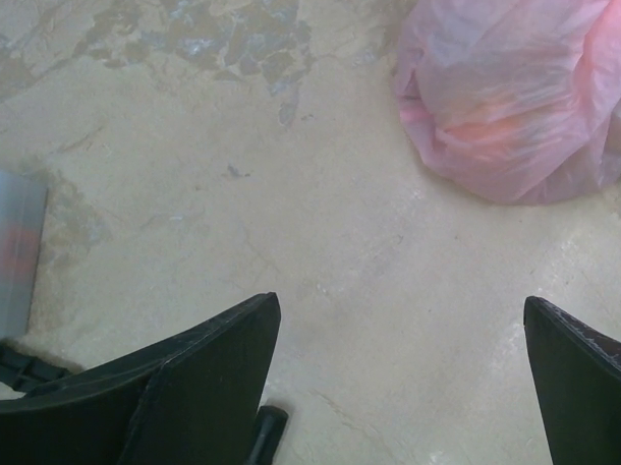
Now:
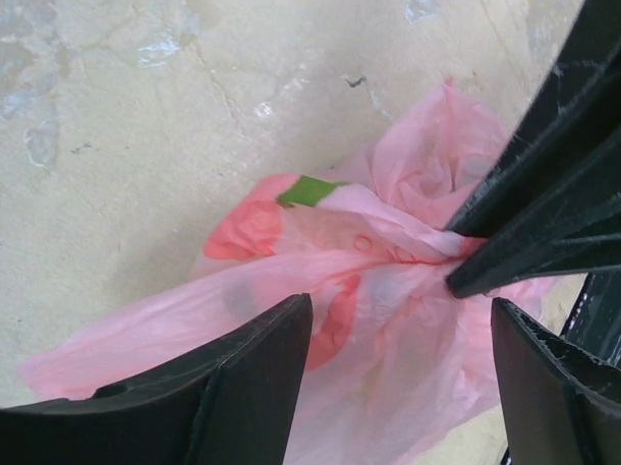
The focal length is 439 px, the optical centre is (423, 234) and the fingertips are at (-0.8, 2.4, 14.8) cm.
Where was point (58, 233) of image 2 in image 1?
[283, 169]
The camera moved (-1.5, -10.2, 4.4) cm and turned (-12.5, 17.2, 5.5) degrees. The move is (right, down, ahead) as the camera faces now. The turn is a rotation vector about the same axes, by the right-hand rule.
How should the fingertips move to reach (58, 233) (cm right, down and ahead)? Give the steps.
In image 1: (283, 169)
Lens distortion: small
Without the rotation = (283, 169) rotated by (12.5, -17.2, -5.5) degrees = (89, 70)
Parallax in y = 70 - 233 = -163 px
Pixels from centre = 70 - 234 = -164 px
Depth = (focal length · move down - pixels from centre · move ahead) / parallax = (439 · (-10.2) - (-164) · 4.4) / (-163) = (-4477.8 - (-721.6)) / (-163) = -3756.2 / (-163) = 23.0 cm
Right of the camera ≈ -19.4 cm
Down from the camera ≈ -0.1 cm
From the fingertips = (right, down, depth) - fingertips = (-19.4, -0.1, 23.0) - (-0.8, 2.4, 14.8) = (-18.6, -2.5, 8.2) cm
Between the fingers? no
